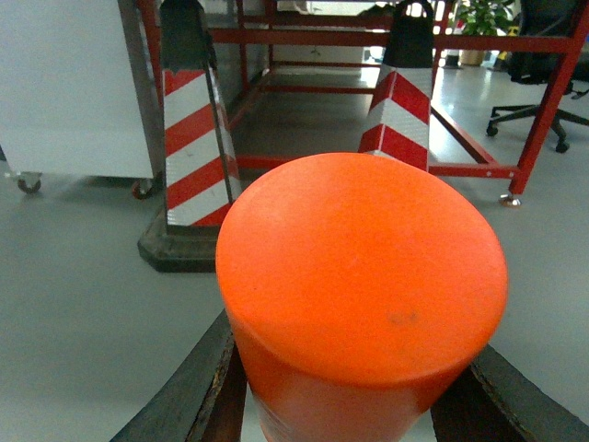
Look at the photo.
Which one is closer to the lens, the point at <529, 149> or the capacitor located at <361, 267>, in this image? The capacitor located at <361, 267> is in front.
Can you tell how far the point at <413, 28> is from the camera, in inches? Roughly 34.5 inches.
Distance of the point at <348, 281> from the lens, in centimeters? 6.0 centimeters from the camera.
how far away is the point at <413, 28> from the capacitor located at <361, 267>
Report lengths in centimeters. About 98.5 centimeters.
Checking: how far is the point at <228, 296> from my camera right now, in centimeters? I'd say 6.1 centimeters.
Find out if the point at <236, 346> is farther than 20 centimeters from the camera Nope
